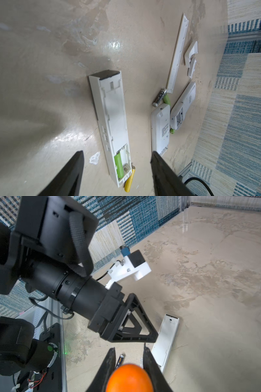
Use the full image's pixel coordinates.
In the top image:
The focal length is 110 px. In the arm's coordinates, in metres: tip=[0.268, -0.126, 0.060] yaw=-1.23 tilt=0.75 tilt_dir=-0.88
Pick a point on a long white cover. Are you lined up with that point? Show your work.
Long white cover: at (178, 54)
Going straight down, the gripper lands at: (88, 133)
Offset right in the picture ~ 0.215 m
Offset up in the picture ~ 0.097 m
Picture right, in the arm's axes = (cos(yaw), sin(yaw)) = (cos(-1.23), sin(-1.23)) = (0.334, -0.942)
Picture up, in the arm's axes = (-sin(yaw), cos(yaw)) = (0.942, 0.334)
Move = offset right * picture right + offset up * picture up = 0.215 * (0.334, -0.942) + 0.097 * (0.942, 0.334) = (0.163, -0.170) m
Goal = tip + move = (0.268, -0.126) + (0.163, -0.170) = (0.431, -0.296) m
Length of the move = sqrt(0.163**2 + (-0.170)**2) = 0.236 m
Lined up (within 0.02 m)? 0.236 >= 0.02, so no
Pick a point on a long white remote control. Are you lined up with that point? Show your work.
Long white remote control: at (112, 118)
Going straight down, the gripper lands at: (88, 133)
Offset right in the picture ~ 0.016 m
Offset up in the picture ~ 0.021 m
Picture right, in the arm's axes = (cos(yaw), sin(yaw)) = (cos(-1.23), sin(-1.23)) = (0.334, -0.942)
Picture up, in the arm's axes = (-sin(yaw), cos(yaw)) = (0.942, 0.334)
Move = offset right * picture right + offset up * picture up = 0.016 * (0.334, -0.942) + 0.021 * (0.942, 0.334) = (0.025, -0.008) m
Goal = tip + move = (0.268, -0.126) + (0.025, -0.008) = (0.293, -0.134) m
Length of the move = sqrt(0.025**2 + (-0.008)**2) = 0.026 m
Lined up (within 0.02 m)? 0.026 >= 0.02, so no
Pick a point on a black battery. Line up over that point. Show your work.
Black battery: at (159, 97)
Going straight down, the gripper lands at: (88, 133)
Offset right in the picture ~ 0.145 m
Offset up in the picture ~ 0.017 m
Picture right, in the arm's axes = (cos(yaw), sin(yaw)) = (cos(-1.23), sin(-1.23)) = (0.334, -0.942)
Picture up, in the arm's axes = (-sin(yaw), cos(yaw)) = (0.942, 0.334)
Move = offset right * picture right + offset up * picture up = 0.145 * (0.334, -0.942) + 0.017 * (0.942, 0.334) = (0.064, -0.131) m
Goal = tip + move = (0.268, -0.126) + (0.064, -0.131) = (0.332, -0.257) m
Length of the move = sqrt(0.064**2 + (-0.131)**2) = 0.146 m
Lined up before moving (within 0.02 m)? 0.146 >= 0.02, so no
